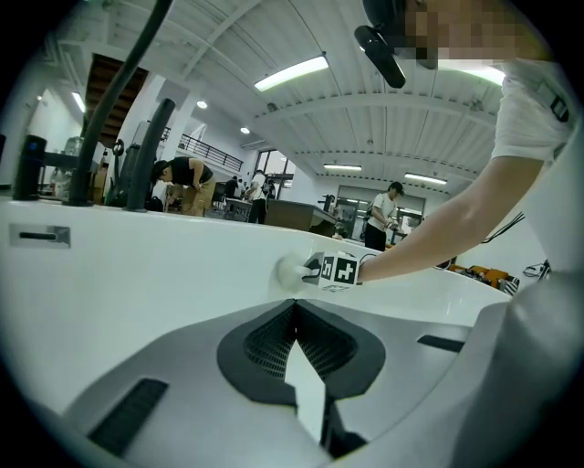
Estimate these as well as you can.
- For the spot at (271, 207) and the spot at (337, 160), whose distance to the camera is larger?
- The spot at (337, 160).
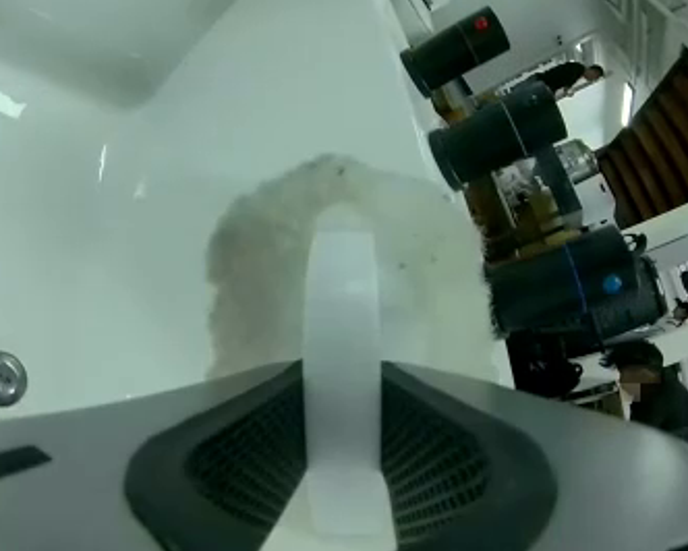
- For the spot at (525, 152) and the spot at (620, 77), whose distance to the camera is larger?
- The spot at (620, 77).
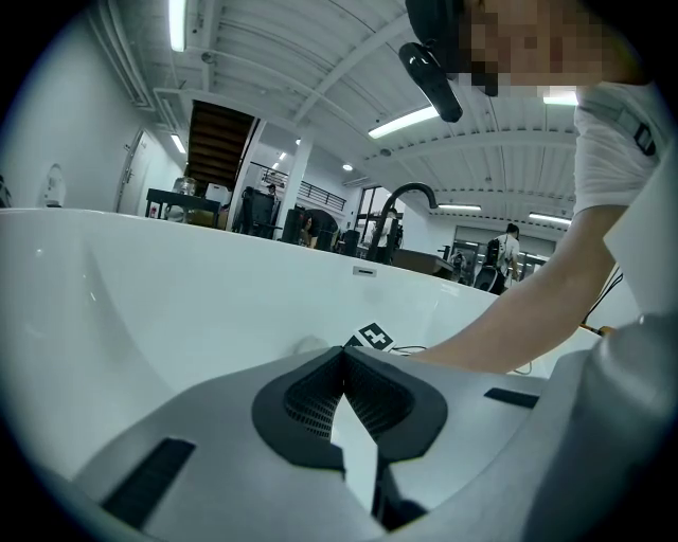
- For the spot at (212, 242) and the spot at (247, 182), whose distance to the camera is larger?
- The spot at (247, 182).
